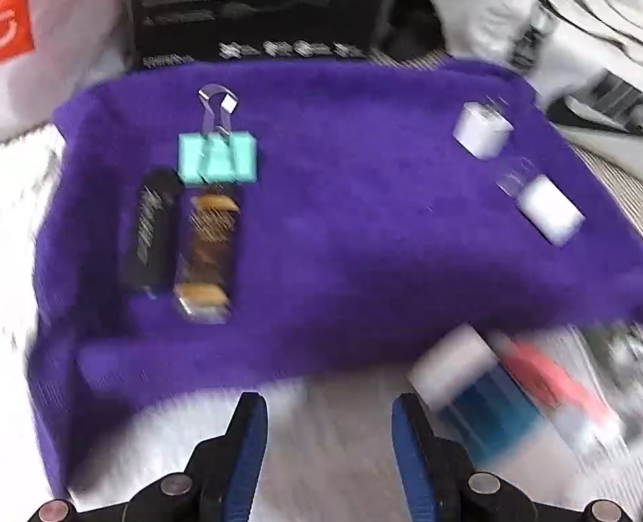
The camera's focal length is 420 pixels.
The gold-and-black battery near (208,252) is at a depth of 19.1 cm.
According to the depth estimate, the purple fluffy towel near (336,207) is 23.2 cm from the camera.
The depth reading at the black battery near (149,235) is 19.1 cm.
